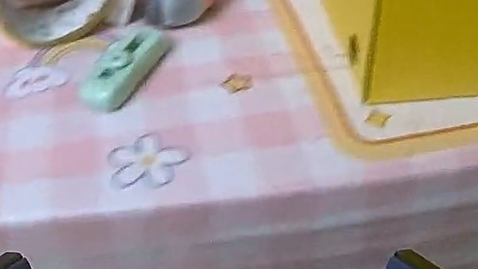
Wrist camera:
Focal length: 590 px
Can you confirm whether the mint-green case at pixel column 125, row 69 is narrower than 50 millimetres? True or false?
True
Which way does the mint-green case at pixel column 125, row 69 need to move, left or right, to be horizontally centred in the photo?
Right
